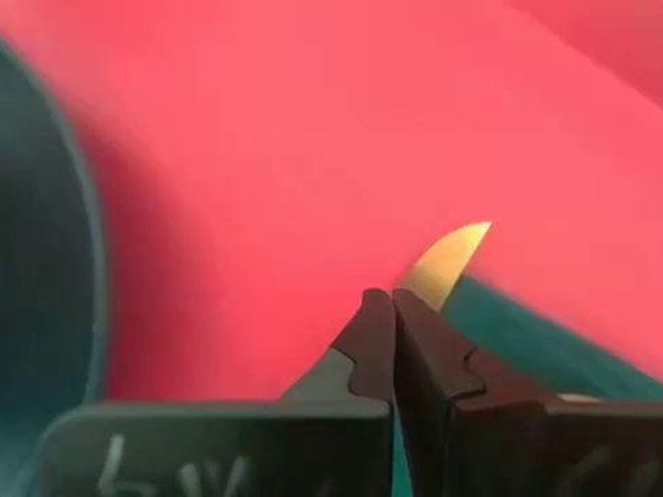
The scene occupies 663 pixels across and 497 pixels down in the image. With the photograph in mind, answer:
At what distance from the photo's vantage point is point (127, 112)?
150 mm

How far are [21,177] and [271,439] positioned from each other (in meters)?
0.147

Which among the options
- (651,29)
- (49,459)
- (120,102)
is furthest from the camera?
(120,102)

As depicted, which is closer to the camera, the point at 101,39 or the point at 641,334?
the point at 641,334

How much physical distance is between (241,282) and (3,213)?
3.04 inches

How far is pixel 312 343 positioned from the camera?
0.133 metres

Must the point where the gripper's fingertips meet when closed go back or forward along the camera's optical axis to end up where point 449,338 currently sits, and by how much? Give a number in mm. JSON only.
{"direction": "back", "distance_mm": 27}

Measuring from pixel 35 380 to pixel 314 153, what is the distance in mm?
108

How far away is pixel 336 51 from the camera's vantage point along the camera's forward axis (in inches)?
5.69

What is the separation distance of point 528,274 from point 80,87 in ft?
0.517

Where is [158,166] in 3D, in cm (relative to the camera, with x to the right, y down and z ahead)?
(-5.6, -2.7, 14.7)

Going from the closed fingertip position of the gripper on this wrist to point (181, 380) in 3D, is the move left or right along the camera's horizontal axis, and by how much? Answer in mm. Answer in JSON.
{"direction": "left", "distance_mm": 60}

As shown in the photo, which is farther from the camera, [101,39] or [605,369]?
[101,39]

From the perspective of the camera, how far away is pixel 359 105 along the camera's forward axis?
14.1 cm

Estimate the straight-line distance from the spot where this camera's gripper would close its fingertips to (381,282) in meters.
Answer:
0.025

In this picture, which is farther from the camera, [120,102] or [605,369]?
[120,102]

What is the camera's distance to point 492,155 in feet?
0.438

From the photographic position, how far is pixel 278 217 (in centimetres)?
14.0

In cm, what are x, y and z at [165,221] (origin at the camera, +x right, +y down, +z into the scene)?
(-5.3, -0.9, 14.4)

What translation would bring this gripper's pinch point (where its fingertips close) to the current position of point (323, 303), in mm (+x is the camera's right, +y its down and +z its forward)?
(-16, -2, 25)

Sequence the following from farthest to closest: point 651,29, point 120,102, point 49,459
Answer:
point 120,102 > point 651,29 > point 49,459

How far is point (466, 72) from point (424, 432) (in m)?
0.110

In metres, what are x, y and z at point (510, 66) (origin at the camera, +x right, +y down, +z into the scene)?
(0.055, -0.056, 0.136)

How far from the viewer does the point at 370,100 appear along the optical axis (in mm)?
141

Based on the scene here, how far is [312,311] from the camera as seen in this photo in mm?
134

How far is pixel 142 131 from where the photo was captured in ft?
0.489

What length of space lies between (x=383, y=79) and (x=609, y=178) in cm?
7.5
